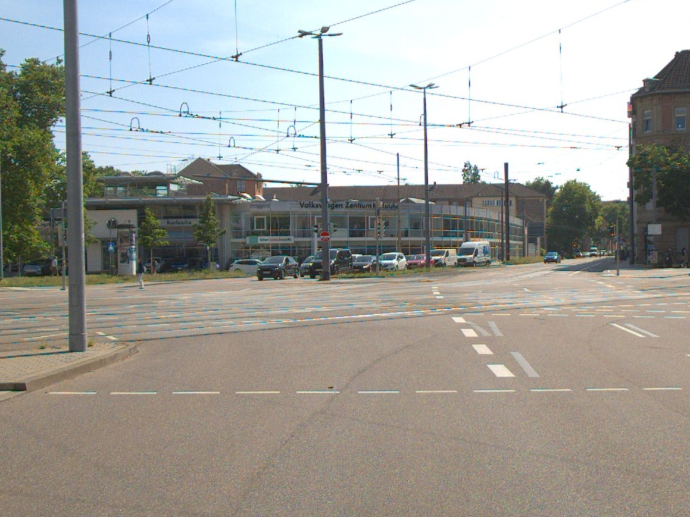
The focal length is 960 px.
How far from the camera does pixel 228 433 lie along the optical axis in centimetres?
846

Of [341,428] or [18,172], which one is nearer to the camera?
[341,428]

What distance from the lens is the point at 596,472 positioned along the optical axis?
22.8 ft

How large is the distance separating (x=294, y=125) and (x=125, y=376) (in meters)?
26.2

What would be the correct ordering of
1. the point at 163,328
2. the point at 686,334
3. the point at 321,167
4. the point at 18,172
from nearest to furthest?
the point at 686,334
the point at 163,328
the point at 321,167
the point at 18,172

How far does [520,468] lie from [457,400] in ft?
11.9

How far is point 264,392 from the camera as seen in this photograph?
1117 cm

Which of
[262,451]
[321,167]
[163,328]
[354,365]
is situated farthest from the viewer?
[321,167]

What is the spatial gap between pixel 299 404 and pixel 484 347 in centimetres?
704

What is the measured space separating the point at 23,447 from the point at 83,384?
12.7 feet

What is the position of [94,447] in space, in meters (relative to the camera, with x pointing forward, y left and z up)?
(7.86, 2.01, -1.45)

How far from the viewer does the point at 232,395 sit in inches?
426

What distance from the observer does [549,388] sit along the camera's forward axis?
1148 centimetres

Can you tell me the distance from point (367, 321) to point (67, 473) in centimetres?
1489

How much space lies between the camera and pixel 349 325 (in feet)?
67.0

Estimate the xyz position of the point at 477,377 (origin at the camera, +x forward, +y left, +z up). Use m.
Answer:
(12.56, -1.74, -1.50)

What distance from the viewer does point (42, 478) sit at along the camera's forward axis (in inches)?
267

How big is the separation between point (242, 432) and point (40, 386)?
3.77 meters

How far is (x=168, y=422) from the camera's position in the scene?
9.16 metres

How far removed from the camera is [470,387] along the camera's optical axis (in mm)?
11626

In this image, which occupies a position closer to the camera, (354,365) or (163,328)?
(354,365)

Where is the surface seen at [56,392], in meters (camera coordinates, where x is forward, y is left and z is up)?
(11.04, 3.24, -1.44)

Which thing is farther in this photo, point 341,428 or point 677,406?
point 677,406
